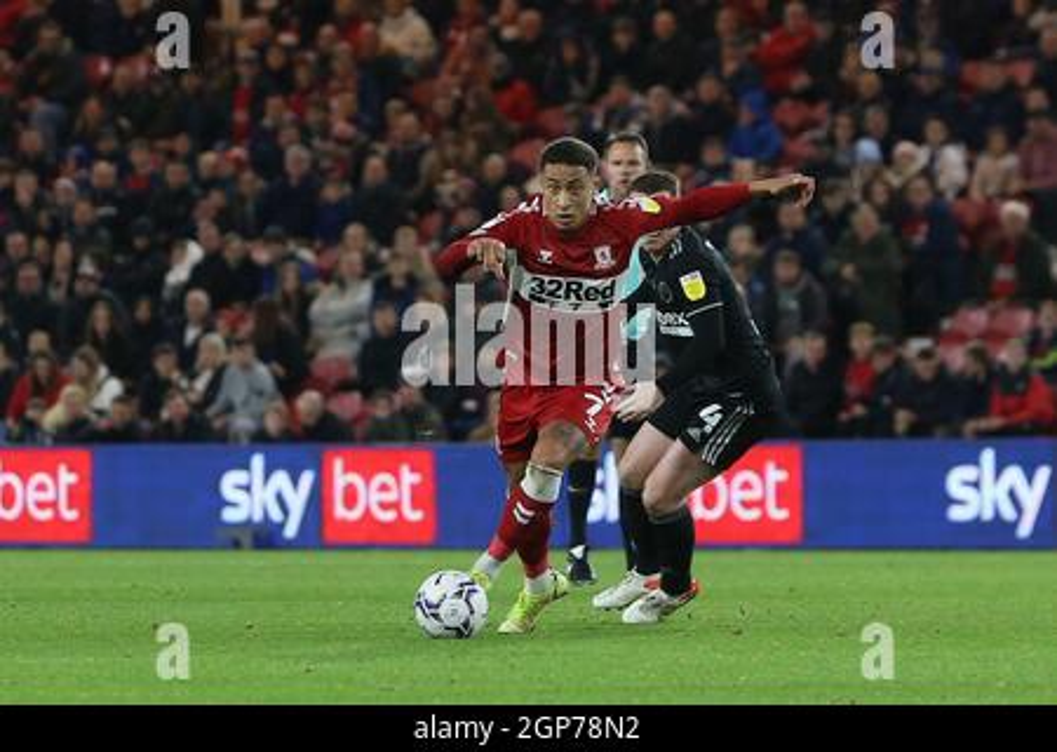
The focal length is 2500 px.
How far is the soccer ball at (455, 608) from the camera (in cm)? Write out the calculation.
Opposite edges: (413, 603), (489, 603)
Real span ≈ 32.8 cm
Span in the image = 489 − 413 = 76 px
Distance from the camera = focal length × real span / span in the image = 2500 × 32.8 / 76 = 1078.9 cm
